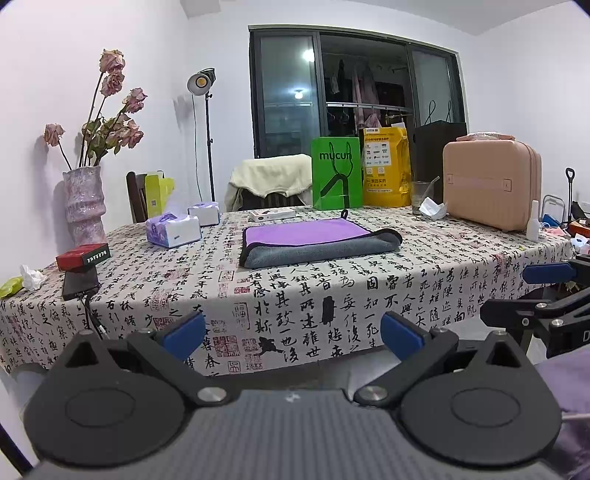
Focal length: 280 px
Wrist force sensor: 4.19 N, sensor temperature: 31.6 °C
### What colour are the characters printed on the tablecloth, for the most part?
The printed characters are mostly black.

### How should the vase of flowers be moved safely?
Grip the vase gently around its body, keep it upright, and avoid knocking the flower stems.

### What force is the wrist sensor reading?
4.19 N

### am i right that the flat box located at x=273, y=214 is further from camera than the red box located at x=83, y=256
Answer yes or no.
yes

### Depth of the green bag located at x=336, y=174 from the viewer? Roughly is fine.
about 39 in

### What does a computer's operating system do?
It manages the computer's hardware and lets other programs run on it.

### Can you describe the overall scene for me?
A table covered with a cloth printed with characters stands in a white-walled room, with a dark-framed window behind it. On it are a vase of flowers, tissue packs, a purple and grey cloth item, bags and a pink case. Black gripper parts with blue tips fill the foreground.

